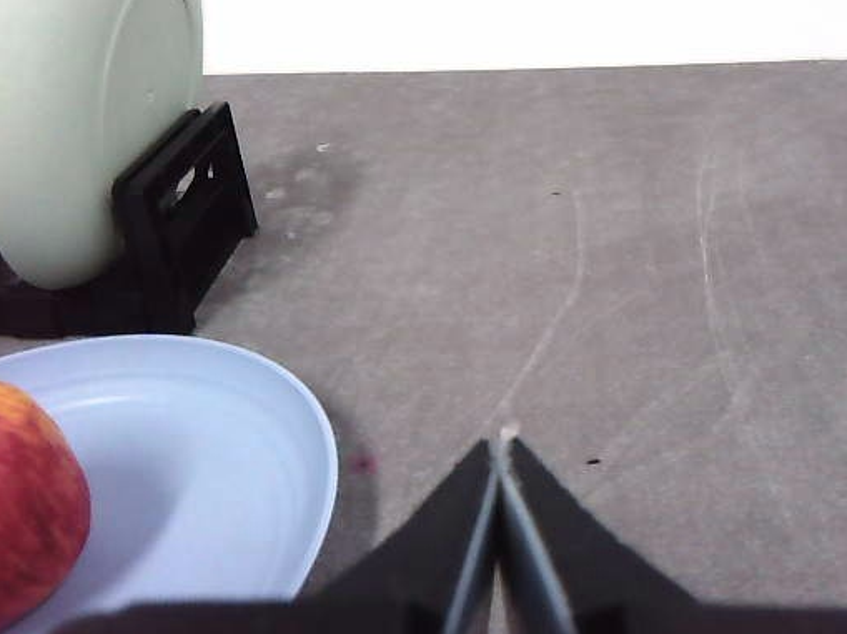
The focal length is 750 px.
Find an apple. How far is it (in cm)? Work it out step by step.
Location: (7, 506)
Opposite edges: (24, 391), (24, 614)
Span in the image = 614 - 391 = 223 px
Physical span ≈ 6.5 cm
Depth = focal length × physical span / span in the image = 750 × 6.5 / 223 = 21.9 cm
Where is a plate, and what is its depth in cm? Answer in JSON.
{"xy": [207, 465], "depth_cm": 28.9}
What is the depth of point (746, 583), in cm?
24.1
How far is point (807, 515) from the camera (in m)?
0.26
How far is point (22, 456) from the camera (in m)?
0.21
